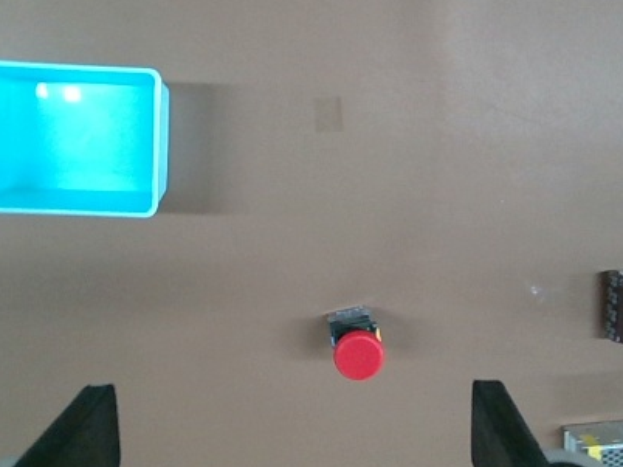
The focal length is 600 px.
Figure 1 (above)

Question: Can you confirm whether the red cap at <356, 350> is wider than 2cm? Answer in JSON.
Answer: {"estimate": true}

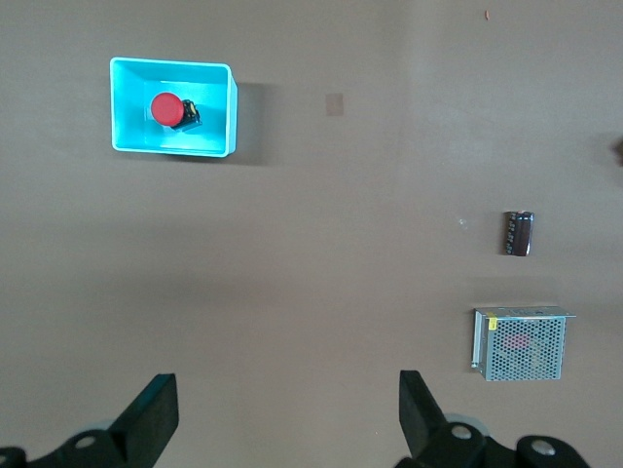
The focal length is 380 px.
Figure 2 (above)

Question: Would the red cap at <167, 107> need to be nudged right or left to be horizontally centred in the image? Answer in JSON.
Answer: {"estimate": "right"}

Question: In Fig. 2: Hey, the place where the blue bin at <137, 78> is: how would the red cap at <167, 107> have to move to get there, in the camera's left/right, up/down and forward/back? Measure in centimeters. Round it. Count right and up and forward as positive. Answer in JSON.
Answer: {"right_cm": -6, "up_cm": 6, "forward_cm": 5}

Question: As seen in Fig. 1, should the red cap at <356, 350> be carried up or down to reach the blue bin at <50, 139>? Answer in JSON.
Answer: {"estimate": "up"}

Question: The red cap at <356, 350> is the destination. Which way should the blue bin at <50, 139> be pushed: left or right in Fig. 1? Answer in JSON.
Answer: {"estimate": "right"}

